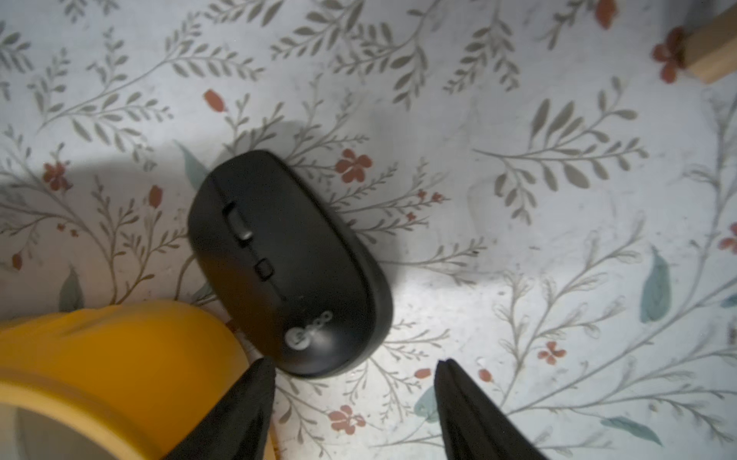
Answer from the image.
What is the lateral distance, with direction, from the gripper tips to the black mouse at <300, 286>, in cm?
2.4 cm left
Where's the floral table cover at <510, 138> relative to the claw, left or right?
Right
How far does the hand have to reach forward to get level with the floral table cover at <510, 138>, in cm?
5.1 cm
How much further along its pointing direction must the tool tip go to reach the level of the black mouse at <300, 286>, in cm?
2.1 cm
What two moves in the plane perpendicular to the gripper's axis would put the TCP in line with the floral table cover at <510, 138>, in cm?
6.4 cm right; 7.0 cm up
